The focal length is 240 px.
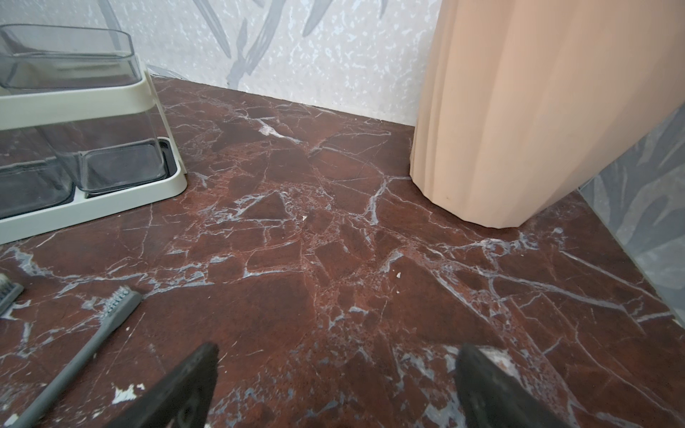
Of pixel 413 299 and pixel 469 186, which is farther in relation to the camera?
pixel 469 186

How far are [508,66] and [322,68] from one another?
0.302m

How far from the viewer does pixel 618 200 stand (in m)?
0.349

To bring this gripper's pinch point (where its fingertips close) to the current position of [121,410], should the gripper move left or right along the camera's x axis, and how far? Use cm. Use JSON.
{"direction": "left", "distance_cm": 11.8}

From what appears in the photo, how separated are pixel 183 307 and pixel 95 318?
5.4 cm

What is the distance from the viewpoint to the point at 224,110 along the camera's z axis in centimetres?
37.1

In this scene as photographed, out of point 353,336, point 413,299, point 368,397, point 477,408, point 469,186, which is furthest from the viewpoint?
point 469,186

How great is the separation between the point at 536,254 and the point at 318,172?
0.805ft

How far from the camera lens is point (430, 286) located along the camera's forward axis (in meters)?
0.206

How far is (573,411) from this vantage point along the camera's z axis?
0.514ft

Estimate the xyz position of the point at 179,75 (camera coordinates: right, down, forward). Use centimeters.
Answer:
(-28.4, -24.0, 44.2)

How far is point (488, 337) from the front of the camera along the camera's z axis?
18.2 cm

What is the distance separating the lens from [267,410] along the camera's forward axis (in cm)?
14.0

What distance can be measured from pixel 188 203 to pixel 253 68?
0.285 meters

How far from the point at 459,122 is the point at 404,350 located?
0.578 ft

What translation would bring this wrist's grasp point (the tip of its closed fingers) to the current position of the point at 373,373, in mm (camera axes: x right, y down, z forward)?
(25, 47, 63)

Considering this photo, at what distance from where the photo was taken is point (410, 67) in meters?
0.373

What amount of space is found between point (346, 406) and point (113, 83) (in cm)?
26.6

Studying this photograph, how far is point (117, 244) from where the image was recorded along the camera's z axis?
20.0 cm

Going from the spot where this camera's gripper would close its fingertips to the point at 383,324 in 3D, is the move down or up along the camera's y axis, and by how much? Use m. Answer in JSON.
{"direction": "down", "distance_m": 0.025}

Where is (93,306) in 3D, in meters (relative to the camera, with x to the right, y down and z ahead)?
(-0.167, 0.059, 0.167)

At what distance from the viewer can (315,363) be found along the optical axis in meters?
0.159

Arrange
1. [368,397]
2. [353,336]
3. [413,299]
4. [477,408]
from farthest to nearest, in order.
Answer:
[413,299] → [353,336] → [368,397] → [477,408]

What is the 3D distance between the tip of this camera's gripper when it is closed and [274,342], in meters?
0.086

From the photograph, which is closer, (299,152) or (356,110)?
(299,152)

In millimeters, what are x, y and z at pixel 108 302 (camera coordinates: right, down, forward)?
(-153, 55, 163)
